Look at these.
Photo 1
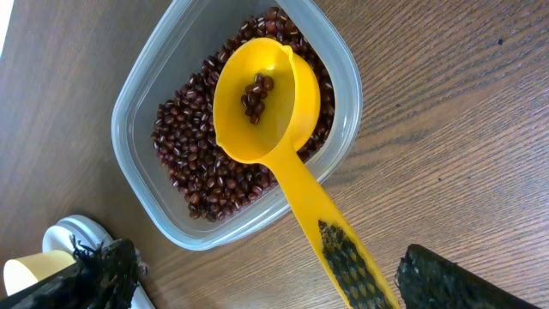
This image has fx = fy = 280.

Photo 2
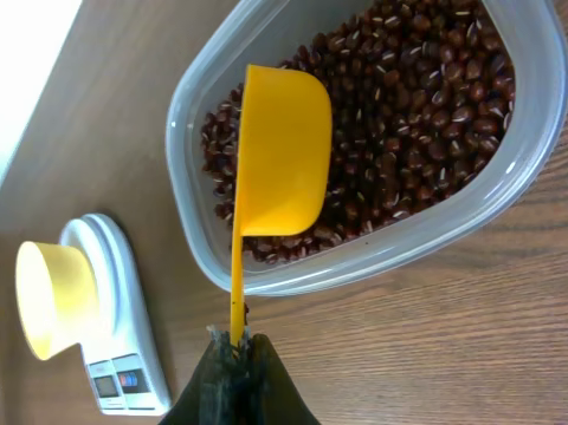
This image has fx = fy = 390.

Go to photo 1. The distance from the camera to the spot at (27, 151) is 437 mm.
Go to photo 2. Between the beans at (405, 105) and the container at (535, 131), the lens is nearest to the container.
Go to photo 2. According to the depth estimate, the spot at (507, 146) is 103 mm from the camera.
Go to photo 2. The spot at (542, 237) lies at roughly 162 mm from the camera.
